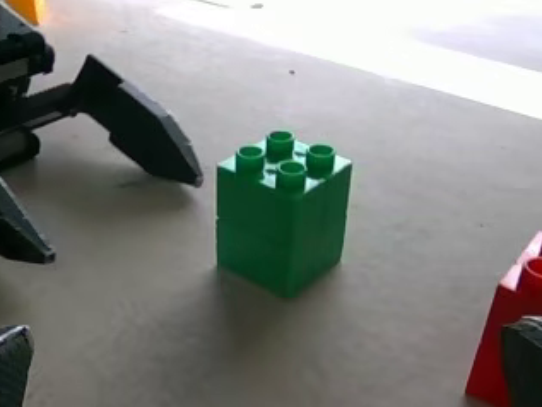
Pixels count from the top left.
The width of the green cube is 4 centimetres.
